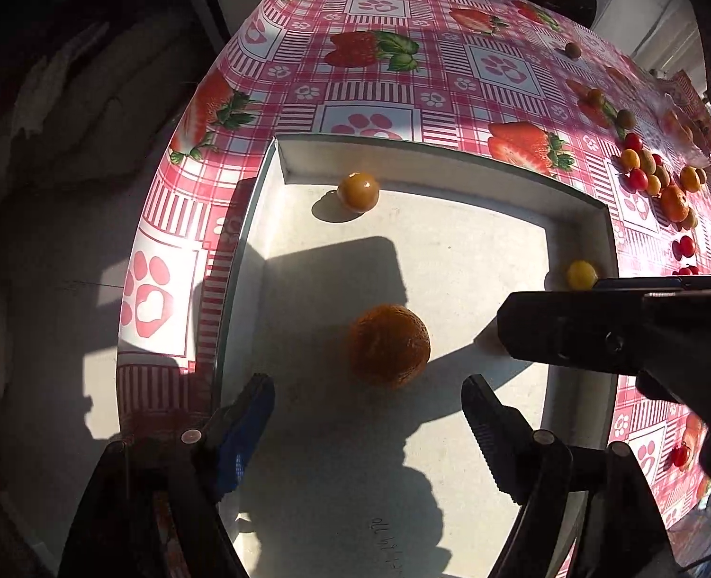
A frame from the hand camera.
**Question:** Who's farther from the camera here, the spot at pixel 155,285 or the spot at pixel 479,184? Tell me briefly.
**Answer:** Probably the spot at pixel 479,184.

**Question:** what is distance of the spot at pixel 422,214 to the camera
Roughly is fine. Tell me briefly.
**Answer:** 17 cm from the camera.

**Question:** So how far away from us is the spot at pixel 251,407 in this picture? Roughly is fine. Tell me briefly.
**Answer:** It's roughly 9 cm from the lens.

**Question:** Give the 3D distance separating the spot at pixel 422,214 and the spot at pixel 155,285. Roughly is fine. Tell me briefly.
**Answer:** Roughly 16 cm.

